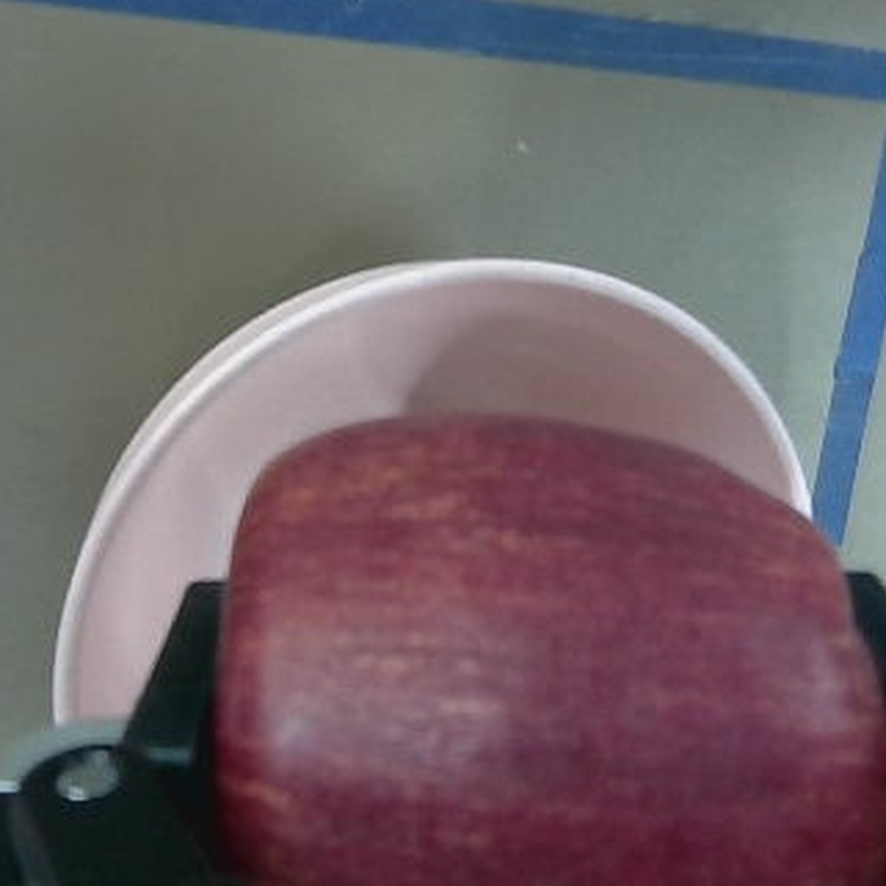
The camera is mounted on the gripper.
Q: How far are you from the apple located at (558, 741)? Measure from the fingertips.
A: 4.3 cm.
